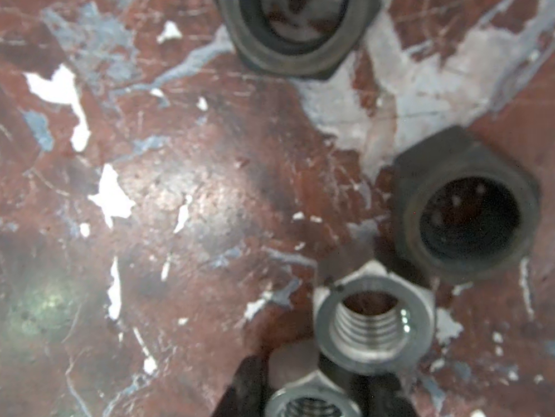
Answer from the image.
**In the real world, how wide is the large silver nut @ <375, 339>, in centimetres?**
2.3 centimetres.

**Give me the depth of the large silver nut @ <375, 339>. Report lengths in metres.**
0.081 metres.

